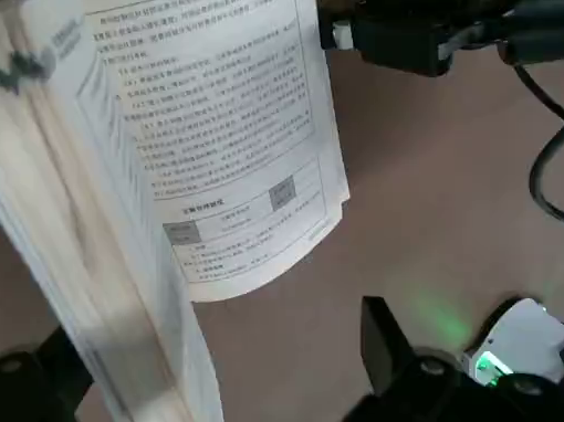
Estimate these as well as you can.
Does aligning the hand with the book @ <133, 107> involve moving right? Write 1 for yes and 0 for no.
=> 0
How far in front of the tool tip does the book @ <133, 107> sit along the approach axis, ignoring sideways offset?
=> 4 in
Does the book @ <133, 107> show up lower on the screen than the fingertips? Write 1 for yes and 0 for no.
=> 0
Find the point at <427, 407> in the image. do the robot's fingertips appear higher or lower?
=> higher
